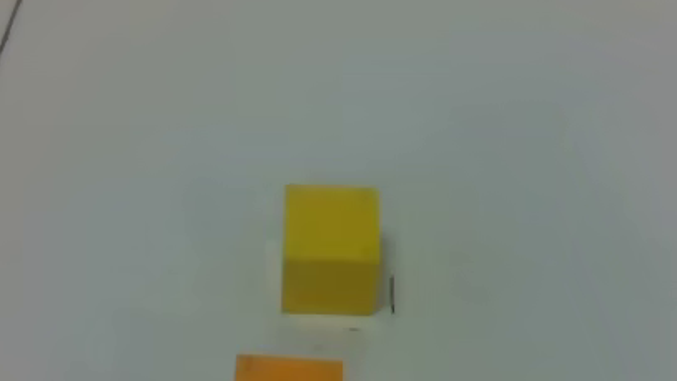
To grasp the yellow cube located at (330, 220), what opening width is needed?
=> 1.5 inches.
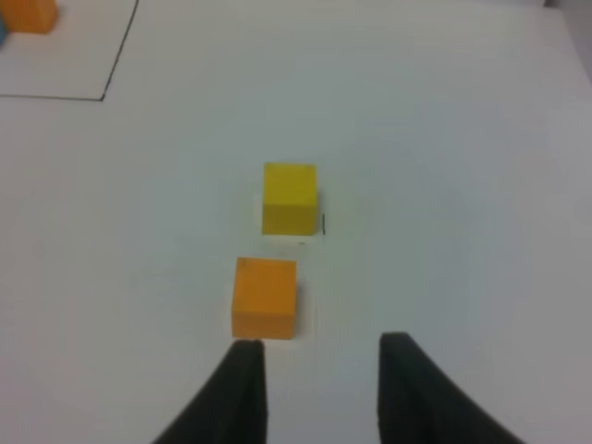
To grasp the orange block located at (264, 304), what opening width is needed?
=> 1.6 inches.
